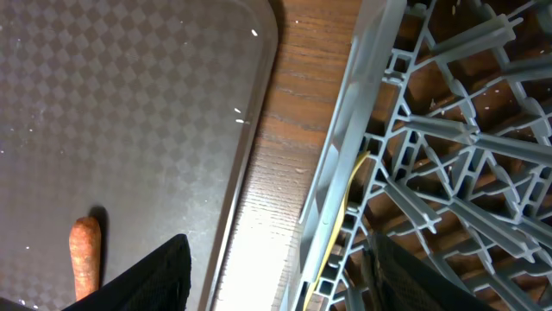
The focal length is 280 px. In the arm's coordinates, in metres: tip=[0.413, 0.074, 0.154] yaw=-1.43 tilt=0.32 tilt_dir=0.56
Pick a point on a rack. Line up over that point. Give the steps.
Rack: pixel (448, 147)
Spot straight below the gripper: (298, 168)
Gap right in the picture: about 0.120 m
Gap up in the picture: about 0.023 m
Picture right, in the arm's axes = (cos(yaw), sin(yaw)) = (cos(-1.43), sin(-1.43)) = (0.140, -0.990)
Picture up, in the arm's axes = (-sin(yaw), cos(yaw)) = (0.990, 0.140)
Move = gap right * picture right + gap up * picture up = 0.120 * (0.140, -0.990) + 0.023 * (0.990, 0.140) = (0.040, -0.116) m
Goal = tip + move = (0.413, 0.074) + (0.040, -0.116) = (0.453, -0.042) m
Length of the move = sqrt(0.040^2 + (-0.116)^2) = 0.123 m
Lined up already (within 0.02 m)? 0.123 >= 0.02, so no
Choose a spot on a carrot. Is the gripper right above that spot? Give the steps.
Carrot: pixel (84, 260)
Spot straight below the gripper: (298, 168)
Gap right in the picture: about -0.210 m
Gap up in the picture: about -0.098 m
Picture right, in the arm's axes = (cos(yaw), sin(yaw)) = (cos(-1.43), sin(-1.43)) = (0.140, -0.990)
Picture up, in the arm's axes = (-sin(yaw), cos(yaw)) = (0.990, 0.140)
Move = gap right * picture right + gap up * picture up = -0.210 * (0.140, -0.990) + (-0.098) * (0.990, 0.140) = (-0.126, 0.194) m
Goal = tip + move = (0.413, 0.074) + (-0.126, 0.194) = (0.287, 0.268) m
Length of the move = sqrt((-0.126)^2 + 0.194^2) = 0.231 m
Lined up (within 0.02 m)? 0.231 >= 0.02, so no
